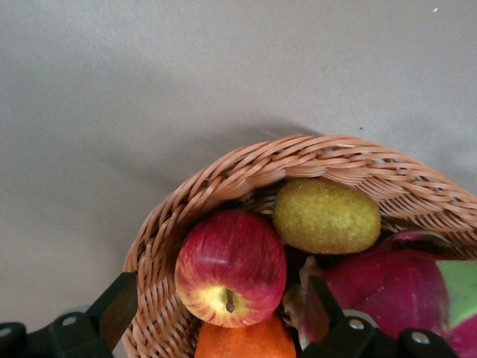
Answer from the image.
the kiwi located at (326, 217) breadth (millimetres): 46
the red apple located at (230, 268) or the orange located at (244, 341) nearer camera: red apple
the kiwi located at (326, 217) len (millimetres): 65
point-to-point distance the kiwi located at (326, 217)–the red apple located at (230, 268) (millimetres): 63
